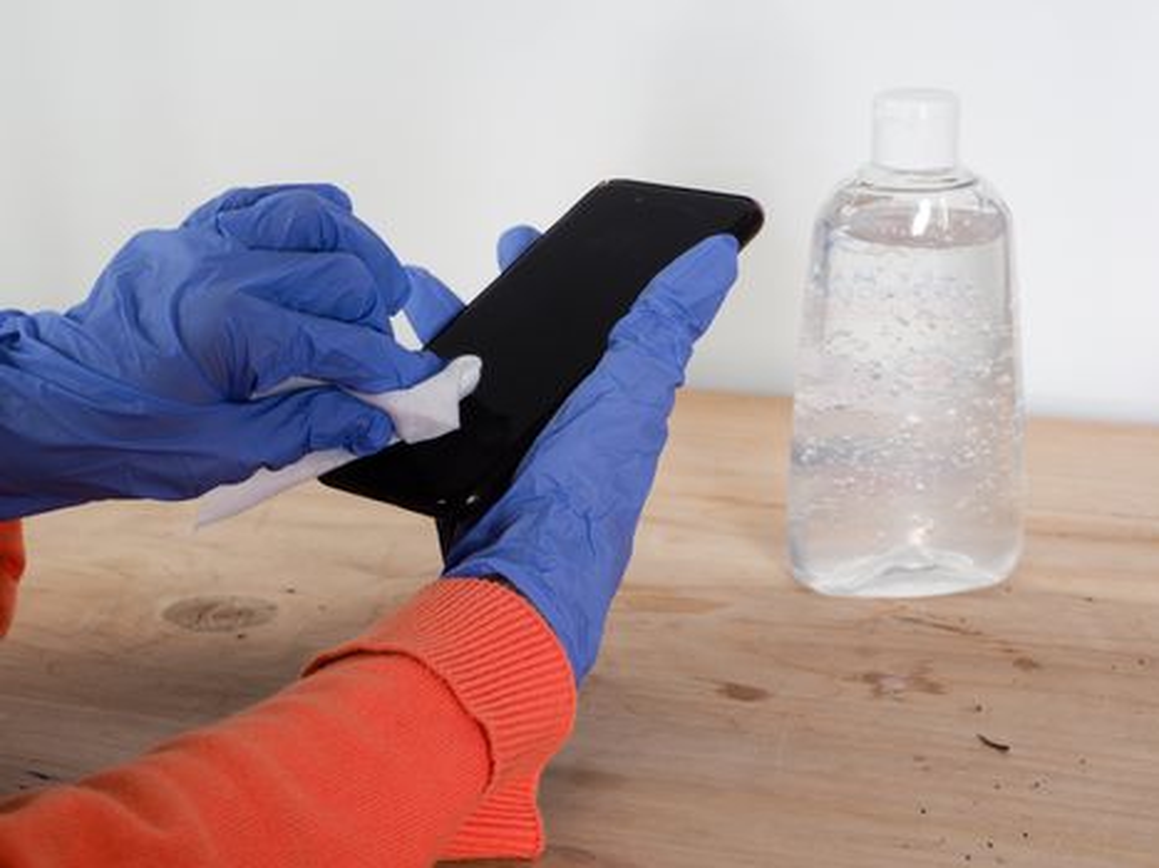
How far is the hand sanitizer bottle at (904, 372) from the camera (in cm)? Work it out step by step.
Edges: (904, 88), (904, 596)
Real size: about 27.4 cm
Apparent size = 596 - 88 = 508 px
Focal length: about 1700 px
Depth = focal length * real size / apparent size = 1700 * 27.4 / 508 = 91.7 cm
